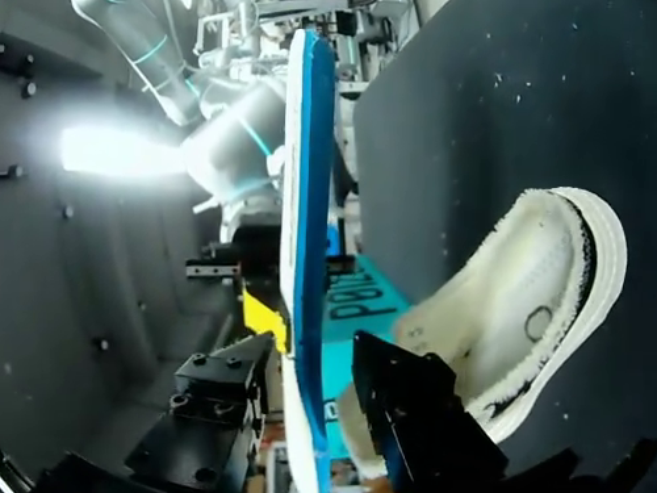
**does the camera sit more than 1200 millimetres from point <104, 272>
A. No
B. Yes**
B

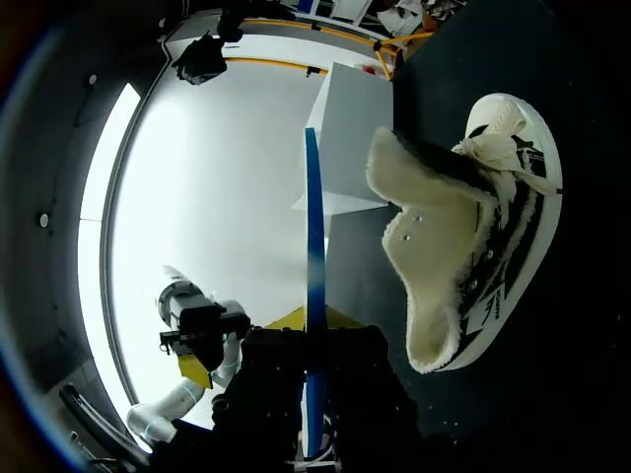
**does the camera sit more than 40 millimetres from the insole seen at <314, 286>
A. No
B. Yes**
B

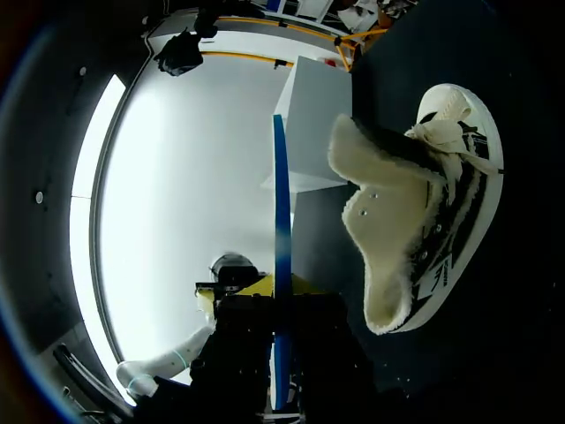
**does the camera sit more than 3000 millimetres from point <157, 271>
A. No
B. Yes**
A

